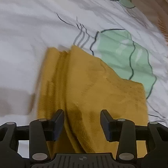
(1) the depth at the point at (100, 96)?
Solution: Seen from the camera, the point at (100, 96) lies at a depth of 0.226 m.
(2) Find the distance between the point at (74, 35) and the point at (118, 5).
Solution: The 3D distance between the point at (74, 35) and the point at (118, 5) comes to 0.381 m.
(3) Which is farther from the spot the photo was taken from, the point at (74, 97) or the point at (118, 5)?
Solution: Of the point at (74, 97) and the point at (118, 5), the one farther from the camera is the point at (118, 5).
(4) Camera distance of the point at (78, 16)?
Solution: The distance between the lens and the point at (78, 16) is 0.327 m.
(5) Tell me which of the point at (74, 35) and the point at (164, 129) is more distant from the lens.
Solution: Between the point at (74, 35) and the point at (164, 129), the greater distance from the camera belongs to the point at (74, 35).
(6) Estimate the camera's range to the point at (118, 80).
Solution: In camera coordinates, the point at (118, 80) has a depth of 0.275 m.
